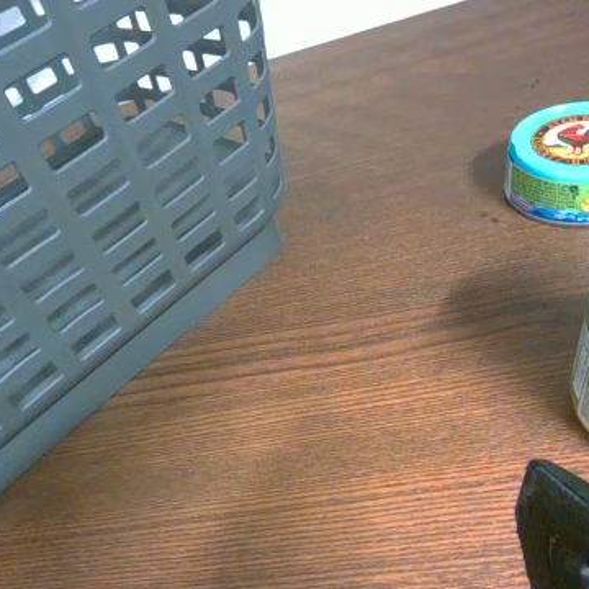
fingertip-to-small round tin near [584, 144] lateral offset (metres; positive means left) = -0.184
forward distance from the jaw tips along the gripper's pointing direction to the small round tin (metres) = 0.226
